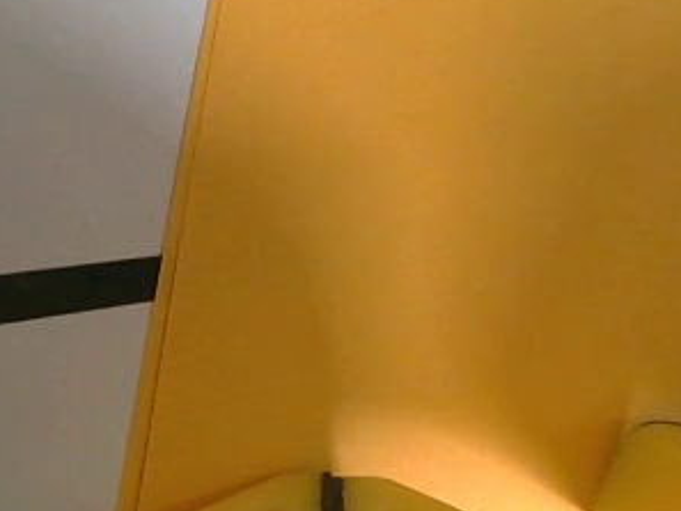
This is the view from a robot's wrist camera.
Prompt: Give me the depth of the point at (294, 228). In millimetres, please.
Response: Roughly 83 millimeters.

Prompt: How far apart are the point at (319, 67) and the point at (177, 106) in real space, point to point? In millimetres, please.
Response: roughly 14 millimeters

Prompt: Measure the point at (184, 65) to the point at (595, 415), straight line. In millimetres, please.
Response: Around 72 millimeters, point to point.

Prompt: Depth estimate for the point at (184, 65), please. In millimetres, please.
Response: Close to 72 millimeters.

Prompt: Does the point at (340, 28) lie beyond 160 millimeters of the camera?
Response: No.

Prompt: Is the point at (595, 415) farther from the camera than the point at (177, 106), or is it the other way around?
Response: The point at (595, 415) is further.

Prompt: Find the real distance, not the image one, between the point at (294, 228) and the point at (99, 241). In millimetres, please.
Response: That's roughly 19 millimeters.

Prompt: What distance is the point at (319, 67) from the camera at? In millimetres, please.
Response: About 80 millimeters.

